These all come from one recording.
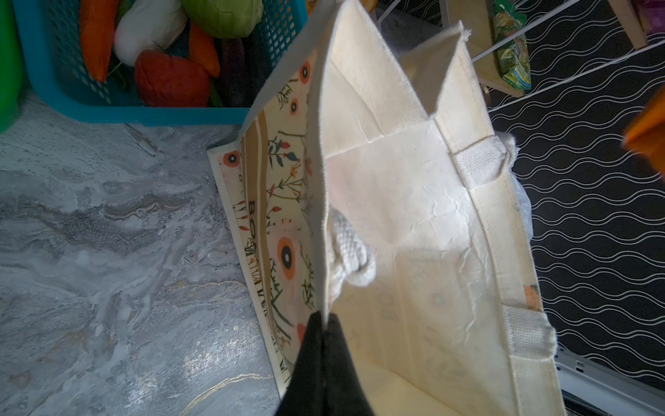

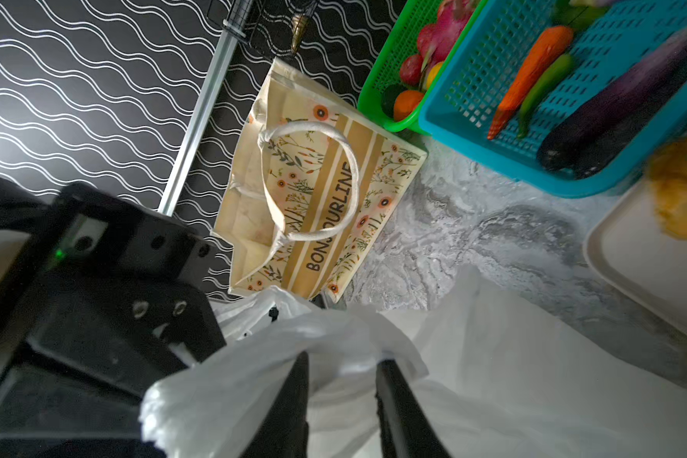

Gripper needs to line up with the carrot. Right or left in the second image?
right
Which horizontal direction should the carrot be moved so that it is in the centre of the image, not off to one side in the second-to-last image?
right
